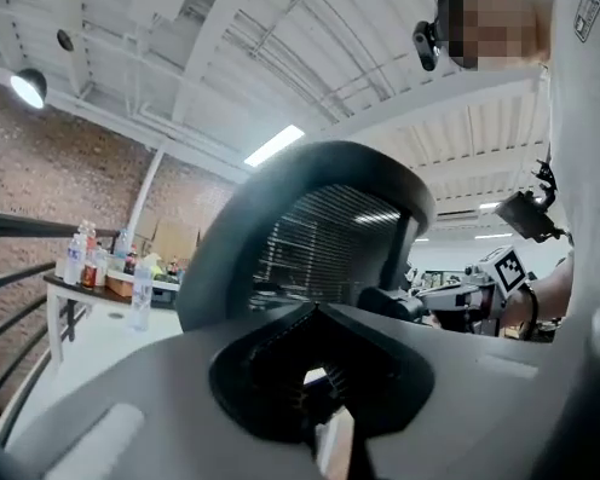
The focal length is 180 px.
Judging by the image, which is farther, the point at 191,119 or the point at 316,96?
the point at 191,119

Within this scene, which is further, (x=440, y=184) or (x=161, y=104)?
(x=440, y=184)

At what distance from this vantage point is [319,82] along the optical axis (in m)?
1.565

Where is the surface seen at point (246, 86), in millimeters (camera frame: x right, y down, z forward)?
(-683, -1828, 1727)

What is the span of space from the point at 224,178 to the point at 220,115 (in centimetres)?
113.9

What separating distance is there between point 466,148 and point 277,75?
110.73 inches

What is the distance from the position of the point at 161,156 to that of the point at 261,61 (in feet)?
6.929

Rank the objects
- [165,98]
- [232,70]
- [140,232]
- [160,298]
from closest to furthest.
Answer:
[160,298] < [140,232] < [232,70] < [165,98]

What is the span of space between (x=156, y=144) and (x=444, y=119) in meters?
4.173

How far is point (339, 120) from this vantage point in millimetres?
2081

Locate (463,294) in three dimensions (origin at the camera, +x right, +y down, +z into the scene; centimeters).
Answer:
(23.7, 8.7, 20.9)

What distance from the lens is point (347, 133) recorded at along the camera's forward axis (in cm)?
198.6

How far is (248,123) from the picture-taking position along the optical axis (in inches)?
95.38

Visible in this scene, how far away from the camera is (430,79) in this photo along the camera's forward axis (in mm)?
1156

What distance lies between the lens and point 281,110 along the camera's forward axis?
2.075 meters

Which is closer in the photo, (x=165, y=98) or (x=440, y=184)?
(x=165, y=98)

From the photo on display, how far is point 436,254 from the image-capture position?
13.672 feet

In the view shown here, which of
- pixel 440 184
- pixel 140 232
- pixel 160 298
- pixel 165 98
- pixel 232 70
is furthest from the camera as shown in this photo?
pixel 440 184

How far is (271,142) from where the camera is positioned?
6.346 ft

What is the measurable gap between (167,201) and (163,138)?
3.371 ft

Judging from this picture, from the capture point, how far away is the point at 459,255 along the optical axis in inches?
146.75

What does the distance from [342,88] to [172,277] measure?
231.4 cm

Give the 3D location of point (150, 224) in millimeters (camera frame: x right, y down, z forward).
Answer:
(-922, -76, 963)
